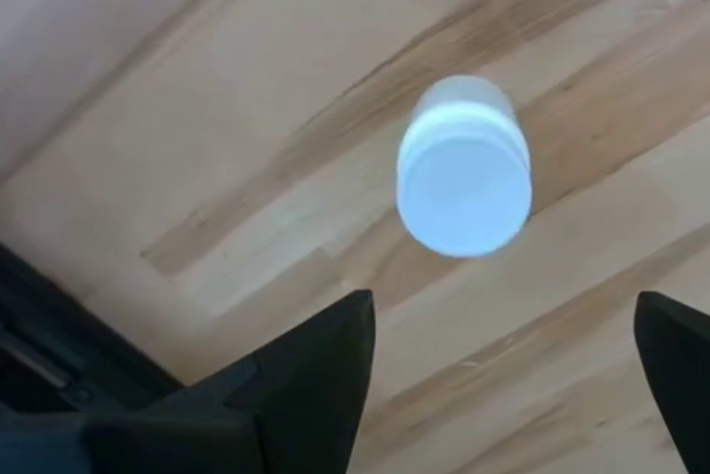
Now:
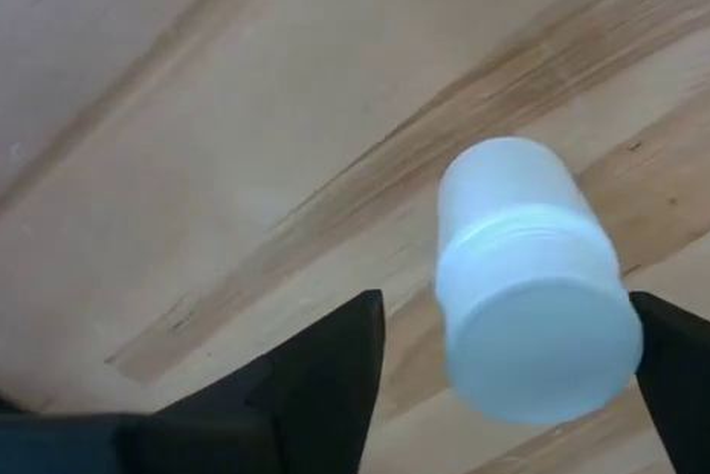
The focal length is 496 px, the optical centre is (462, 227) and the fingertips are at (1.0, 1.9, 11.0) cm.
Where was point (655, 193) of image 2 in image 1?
[581, 129]
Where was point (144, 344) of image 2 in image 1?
[173, 241]
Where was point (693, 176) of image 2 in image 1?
[613, 115]
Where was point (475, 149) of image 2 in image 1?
[440, 83]
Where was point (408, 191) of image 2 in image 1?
[387, 118]
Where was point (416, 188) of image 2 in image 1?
[393, 116]
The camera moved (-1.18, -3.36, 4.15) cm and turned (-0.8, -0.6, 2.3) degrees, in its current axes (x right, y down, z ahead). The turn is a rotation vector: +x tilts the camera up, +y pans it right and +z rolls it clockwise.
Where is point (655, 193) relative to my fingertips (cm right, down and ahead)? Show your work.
In image 1: (581, 129)
Lens distortion: small
Without the rotation = (581, 129) rotated by (0.8, 0.6, -2.3) degrees = (583, 117)
Parallax in y = 117 - 193 = -76 px
Pixels from centre = 117 - 227 = -110 px
Depth = (focal length * move down - pixels from centre * move ahead) / parallax = (496 * (-3.36) - (-110) * 4.15) / (-76) = (-1666.56 - (-456.5)) / (-76) = -1210.06 / (-76) = 15.9 cm
Right of the camera = (x - centre x) * depth / focal length = (655 - 462) * 15.9 / 496 = 6.2 cm
Down from the camera = (y - centre y) * depth / focal length = (193 - 227) * 15.9 / 496 = -1.1 cm
Offset = (right, down, depth) - fingertips = (6.2, -1.1, 15.9) - (1.0, 1.9, 11.0) = (5.2, -3.0, 4.9) cm
Between the fingers? no
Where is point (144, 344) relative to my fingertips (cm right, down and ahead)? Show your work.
In image 1: (173, 241)
Lens distortion: small
Without the rotation = (173, 241) rotated by (0.8, 0.6, -2.3) degrees = (181, 245)
Parallax in y = 245 - 344 = -99 px
Pixels from centre = 245 - 227 = 18 px
Depth = (focal length * move down - pixels from centre * move ahead) / parallax = (496 * (-3.36) - 18 * 4.15) / (-99) = (-1666.56 - 74.7) / (-99) = -1741.26 / (-99) = 17.6 cm
Right of the camera = (x - centre x) * depth / focal length = (144 - 462) * 17.6 / 496 = -11.3 cm
Down from the camera = (y - centre y) * depth / focal length = (344 - 227) * 17.6 / 496 = 4.2 cm
Offset = (right, down, depth) - fingertips = (-11.3, 4.2, 17.6) - (1.0, 1.9, 11.0) = (-12.3, 2.3, 6.6) cm
Between the fingers? no
